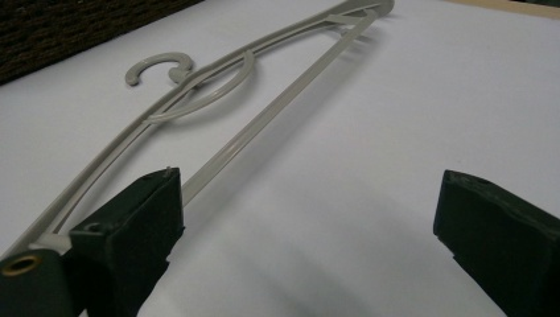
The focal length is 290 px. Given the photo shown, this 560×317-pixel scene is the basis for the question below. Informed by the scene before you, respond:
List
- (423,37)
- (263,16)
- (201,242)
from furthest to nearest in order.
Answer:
1. (263,16)
2. (423,37)
3. (201,242)

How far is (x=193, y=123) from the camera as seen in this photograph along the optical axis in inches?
9.09

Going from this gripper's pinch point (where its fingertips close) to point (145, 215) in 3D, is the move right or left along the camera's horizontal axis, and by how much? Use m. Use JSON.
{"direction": "left", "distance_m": 0.041}

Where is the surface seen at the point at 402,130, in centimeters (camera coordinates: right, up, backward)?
(8.8, 2.0, -20.6)

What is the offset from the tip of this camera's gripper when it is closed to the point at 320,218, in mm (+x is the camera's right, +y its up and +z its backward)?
(15, -28, -52)

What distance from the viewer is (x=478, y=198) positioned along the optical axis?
0.240ft

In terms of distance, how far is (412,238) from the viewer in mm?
151

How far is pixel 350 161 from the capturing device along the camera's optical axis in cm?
19.0

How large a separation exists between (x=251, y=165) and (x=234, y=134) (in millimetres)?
36

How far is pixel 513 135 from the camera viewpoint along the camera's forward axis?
0.633 feet

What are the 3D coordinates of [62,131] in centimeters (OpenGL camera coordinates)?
(-18.1, 2.3, -23.8)

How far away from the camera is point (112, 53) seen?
32.7 cm

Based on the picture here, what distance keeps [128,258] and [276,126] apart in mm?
166

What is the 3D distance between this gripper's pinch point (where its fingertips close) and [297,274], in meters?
0.061

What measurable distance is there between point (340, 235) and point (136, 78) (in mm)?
243

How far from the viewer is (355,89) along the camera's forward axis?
0.242 metres

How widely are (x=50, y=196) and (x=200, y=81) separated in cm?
14.2

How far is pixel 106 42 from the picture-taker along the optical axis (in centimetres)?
34.5

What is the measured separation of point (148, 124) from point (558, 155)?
28.2 cm

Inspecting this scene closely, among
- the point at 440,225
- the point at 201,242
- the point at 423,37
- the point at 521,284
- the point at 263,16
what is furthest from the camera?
the point at 263,16

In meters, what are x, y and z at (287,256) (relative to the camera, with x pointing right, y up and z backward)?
(0.004, -0.052, -0.151)

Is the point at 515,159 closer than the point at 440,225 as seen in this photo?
No

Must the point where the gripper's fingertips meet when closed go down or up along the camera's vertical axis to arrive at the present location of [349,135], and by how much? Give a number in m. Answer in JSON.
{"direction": "up", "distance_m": 0.023}

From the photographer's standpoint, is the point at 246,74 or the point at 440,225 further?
the point at 246,74

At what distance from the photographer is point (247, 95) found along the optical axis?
0.250 m

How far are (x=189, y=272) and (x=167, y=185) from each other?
0.296 feet

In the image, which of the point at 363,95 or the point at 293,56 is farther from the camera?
the point at 293,56
